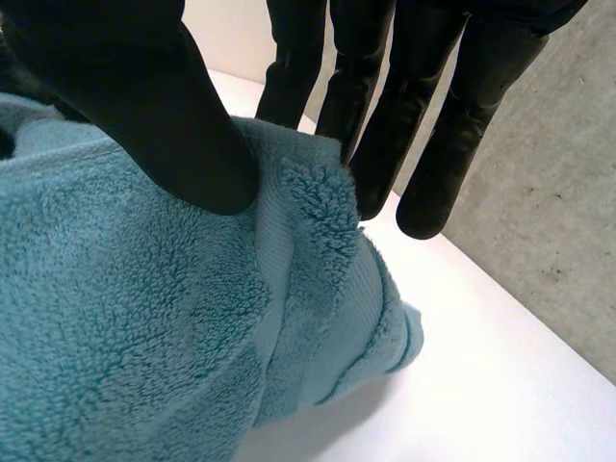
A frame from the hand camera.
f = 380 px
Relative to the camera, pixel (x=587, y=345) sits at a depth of 565mm.
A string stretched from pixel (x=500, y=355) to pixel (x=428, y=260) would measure 173mm.
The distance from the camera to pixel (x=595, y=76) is 543mm.
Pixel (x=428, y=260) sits 612mm from the camera.
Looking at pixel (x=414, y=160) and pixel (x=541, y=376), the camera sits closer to pixel (x=541, y=376).
